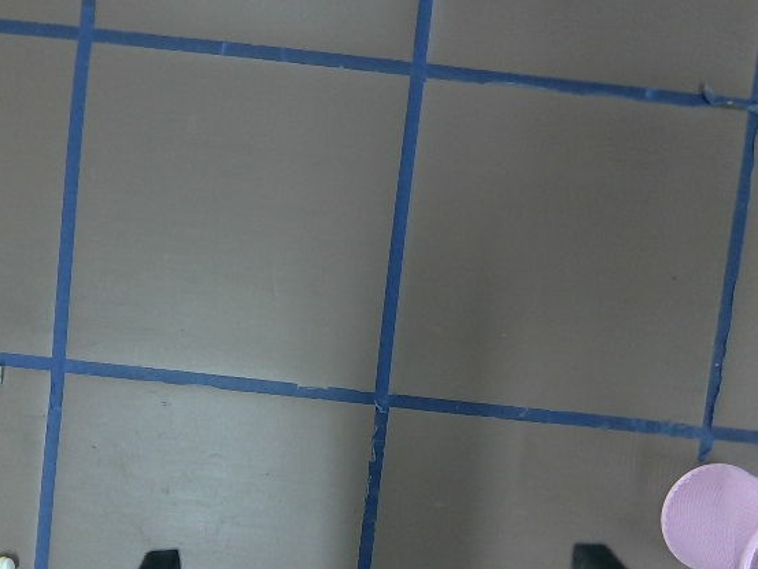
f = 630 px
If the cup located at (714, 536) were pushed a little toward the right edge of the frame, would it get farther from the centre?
Yes.
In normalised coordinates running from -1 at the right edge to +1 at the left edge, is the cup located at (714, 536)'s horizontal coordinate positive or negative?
Negative.
